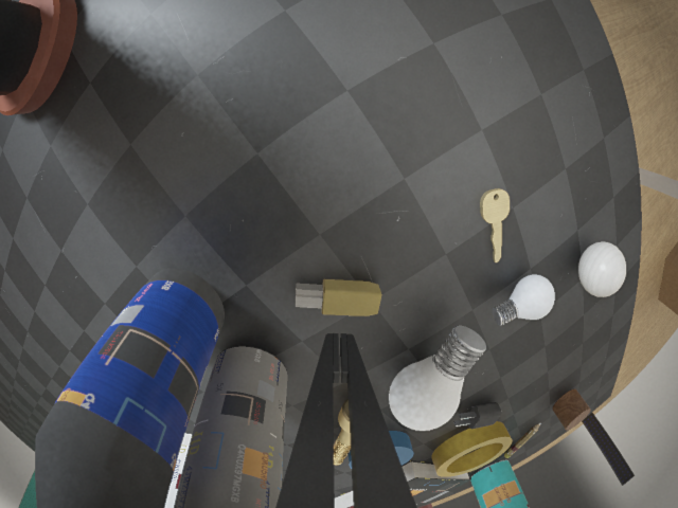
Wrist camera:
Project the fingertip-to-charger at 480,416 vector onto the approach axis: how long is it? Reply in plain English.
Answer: Roughly 3.9 cm.
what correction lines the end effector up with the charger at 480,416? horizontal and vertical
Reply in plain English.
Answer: Move 13.7 cm to the right and 15.7 cm down to align with the charger at 480,416.
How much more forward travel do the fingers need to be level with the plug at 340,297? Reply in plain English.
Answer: About 3.7 cm, forward only.
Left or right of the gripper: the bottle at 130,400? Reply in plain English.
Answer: It's left for the bottle at 130,400.
